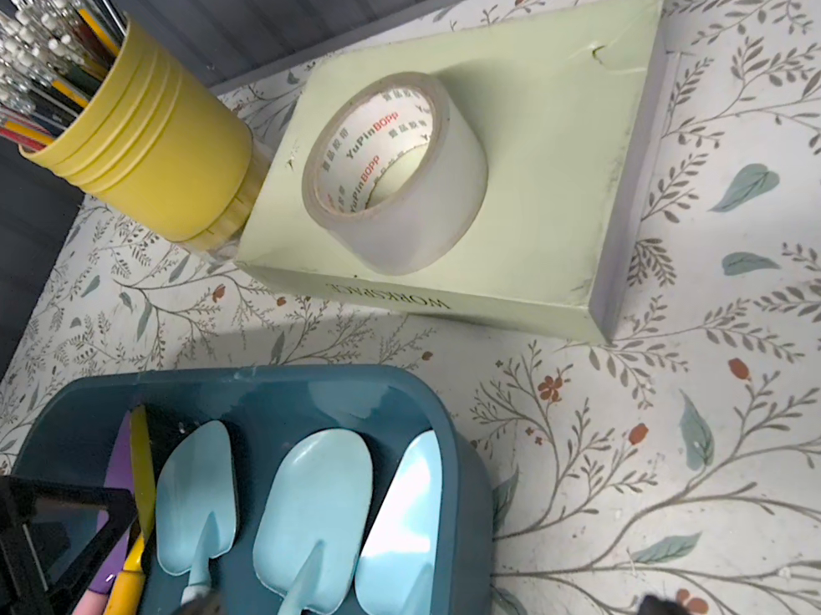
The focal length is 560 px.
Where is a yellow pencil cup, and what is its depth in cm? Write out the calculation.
Location: (155, 147)
Edges: (117, 209), (212, 95)
Size in the image = sqrt((212 - 117)^2 + (209 - 95)^2) = 148 px
Actual size: about 10.1 cm
Distance = focal length * actual size / size in the image = 560 * 10.1 / 148 = 38.2 cm
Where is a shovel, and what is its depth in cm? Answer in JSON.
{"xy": [312, 523], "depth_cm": 30.7}
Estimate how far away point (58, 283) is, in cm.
63.4
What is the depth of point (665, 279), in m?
0.278
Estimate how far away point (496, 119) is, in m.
0.326
